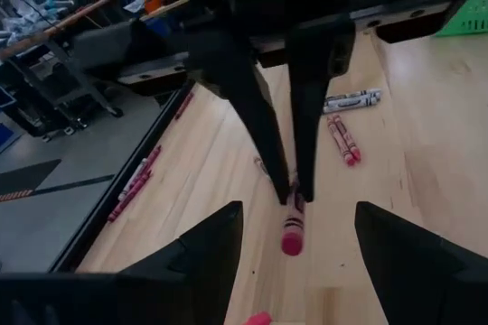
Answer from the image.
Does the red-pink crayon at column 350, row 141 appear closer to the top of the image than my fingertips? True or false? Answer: true
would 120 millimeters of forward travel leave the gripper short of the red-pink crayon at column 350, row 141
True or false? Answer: true
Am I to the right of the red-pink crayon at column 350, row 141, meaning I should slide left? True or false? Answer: false
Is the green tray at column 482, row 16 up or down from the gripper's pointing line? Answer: up
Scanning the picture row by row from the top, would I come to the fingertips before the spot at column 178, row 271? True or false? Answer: true
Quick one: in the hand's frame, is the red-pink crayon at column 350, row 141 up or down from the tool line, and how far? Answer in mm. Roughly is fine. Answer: down 30 millimeters
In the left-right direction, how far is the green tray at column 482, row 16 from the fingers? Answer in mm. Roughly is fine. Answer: right 248 millimeters
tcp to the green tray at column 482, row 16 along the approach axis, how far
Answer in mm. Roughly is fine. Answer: 316 millimeters
